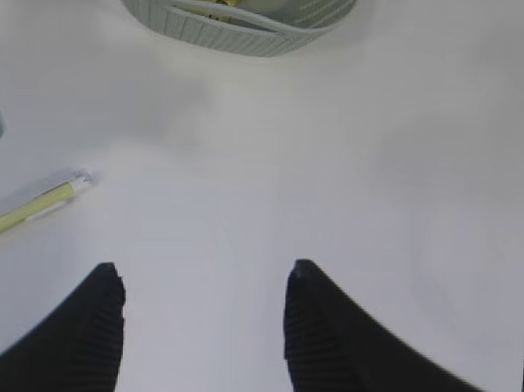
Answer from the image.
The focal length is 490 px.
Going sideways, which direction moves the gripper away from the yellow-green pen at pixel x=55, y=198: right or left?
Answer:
Right.
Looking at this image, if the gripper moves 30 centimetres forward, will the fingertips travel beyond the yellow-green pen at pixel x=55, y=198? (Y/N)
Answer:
Y.
